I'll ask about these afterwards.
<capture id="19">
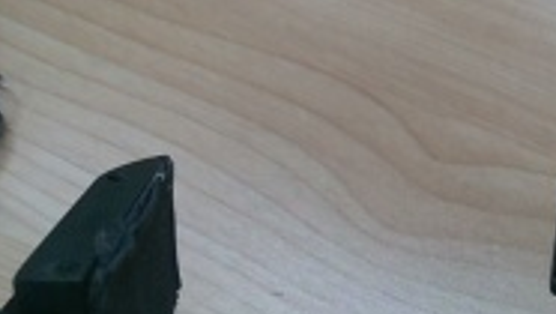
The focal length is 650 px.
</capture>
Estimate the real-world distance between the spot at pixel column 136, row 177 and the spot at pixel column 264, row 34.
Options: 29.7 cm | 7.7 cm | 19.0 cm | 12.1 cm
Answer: 12.1 cm
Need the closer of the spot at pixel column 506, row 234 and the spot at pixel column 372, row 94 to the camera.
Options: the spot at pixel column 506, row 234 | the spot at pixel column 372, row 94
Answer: the spot at pixel column 506, row 234
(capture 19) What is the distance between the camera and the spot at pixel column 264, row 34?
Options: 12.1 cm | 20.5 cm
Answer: 20.5 cm
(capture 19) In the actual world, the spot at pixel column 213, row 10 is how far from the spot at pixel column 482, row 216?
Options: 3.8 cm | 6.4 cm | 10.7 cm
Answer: 10.7 cm
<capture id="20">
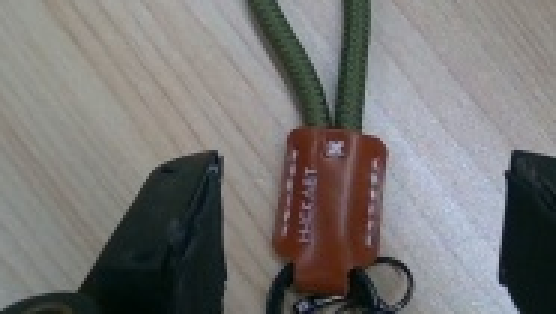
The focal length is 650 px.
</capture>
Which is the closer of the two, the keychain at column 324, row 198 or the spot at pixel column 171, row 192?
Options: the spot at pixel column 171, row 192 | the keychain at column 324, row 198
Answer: the spot at pixel column 171, row 192
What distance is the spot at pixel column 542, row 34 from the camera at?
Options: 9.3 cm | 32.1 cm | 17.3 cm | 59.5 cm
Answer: 17.3 cm
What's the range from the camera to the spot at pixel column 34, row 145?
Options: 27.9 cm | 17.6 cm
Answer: 17.6 cm
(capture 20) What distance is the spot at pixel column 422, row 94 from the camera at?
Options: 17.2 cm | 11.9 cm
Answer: 17.2 cm
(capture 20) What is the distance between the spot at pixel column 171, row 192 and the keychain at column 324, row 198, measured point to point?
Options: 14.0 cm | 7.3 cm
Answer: 7.3 cm
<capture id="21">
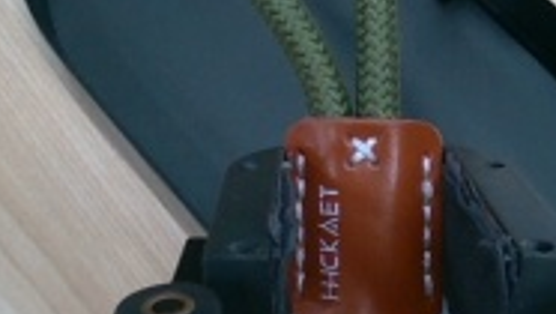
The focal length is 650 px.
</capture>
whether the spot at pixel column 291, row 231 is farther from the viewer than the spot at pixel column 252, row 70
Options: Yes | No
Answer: No
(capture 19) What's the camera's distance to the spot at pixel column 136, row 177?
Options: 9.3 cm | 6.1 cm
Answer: 9.3 cm
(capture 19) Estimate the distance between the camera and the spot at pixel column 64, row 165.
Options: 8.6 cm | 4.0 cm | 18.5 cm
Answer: 18.5 cm
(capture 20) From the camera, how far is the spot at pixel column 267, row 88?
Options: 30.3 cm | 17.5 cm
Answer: 17.5 cm
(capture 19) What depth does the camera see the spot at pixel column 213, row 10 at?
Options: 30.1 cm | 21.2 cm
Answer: 21.2 cm
